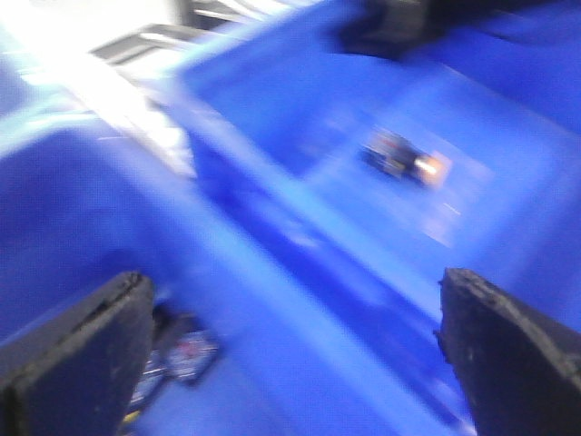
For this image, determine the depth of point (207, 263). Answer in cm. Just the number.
25.5

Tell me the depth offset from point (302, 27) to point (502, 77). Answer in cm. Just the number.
19.7

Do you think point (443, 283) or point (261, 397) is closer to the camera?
point (443, 283)

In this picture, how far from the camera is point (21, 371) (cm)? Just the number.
6.3

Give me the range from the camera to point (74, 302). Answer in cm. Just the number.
37.4

